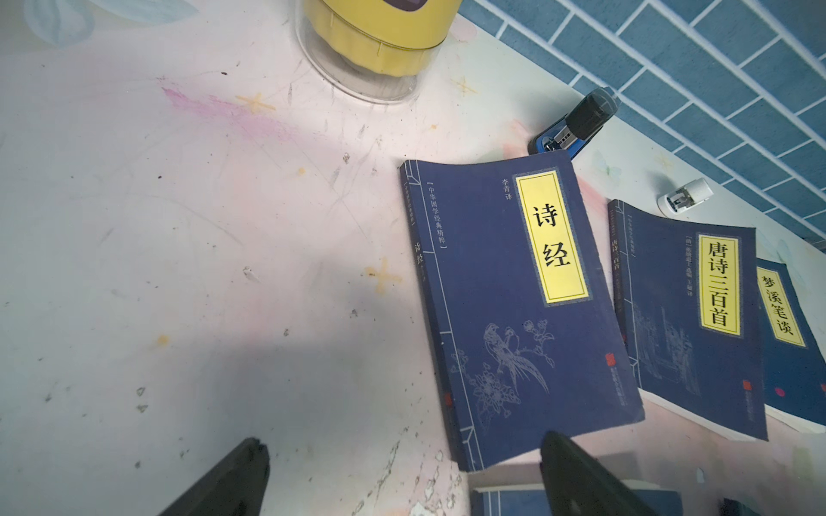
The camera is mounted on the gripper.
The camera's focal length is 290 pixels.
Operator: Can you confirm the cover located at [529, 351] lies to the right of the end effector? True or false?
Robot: True.
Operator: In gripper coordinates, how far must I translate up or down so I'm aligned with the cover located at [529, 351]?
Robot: For the arm to point straight at the cover located at [529, 351], its up/down shift in gripper coordinates is 3.6cm down.
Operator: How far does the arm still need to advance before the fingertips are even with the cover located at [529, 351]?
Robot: The remaining forward travel before the fingers are even with the cover located at [529, 351] is 8.2cm.
